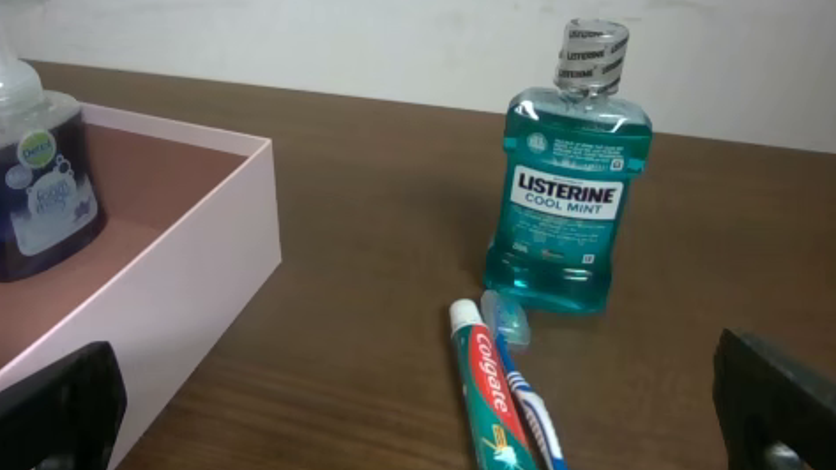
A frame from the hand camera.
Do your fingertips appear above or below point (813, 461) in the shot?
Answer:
The fingertips appear above point (813, 461) in the shot.
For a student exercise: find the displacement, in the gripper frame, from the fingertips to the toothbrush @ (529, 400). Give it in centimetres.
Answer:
It's 6.4 cm to the right, 15.1 cm down and 13.5 cm forward.
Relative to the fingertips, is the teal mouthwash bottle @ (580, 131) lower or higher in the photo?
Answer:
In the photo, the teal mouthwash bottle @ (580, 131) appears higher than the fingertips.
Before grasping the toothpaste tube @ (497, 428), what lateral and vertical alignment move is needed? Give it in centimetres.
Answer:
4.6 cm to the right and 15.0 cm down in the end effector's frame.
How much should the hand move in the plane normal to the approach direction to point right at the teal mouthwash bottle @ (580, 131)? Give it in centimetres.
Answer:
The in-plane displacement from the gripper axis to the teal mouthwash bottle @ (580, 131) amounts to 9.4 cm to the right and 3.8 cm down.
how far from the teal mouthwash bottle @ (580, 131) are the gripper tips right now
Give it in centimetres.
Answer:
My estimate: 23.0 cm.
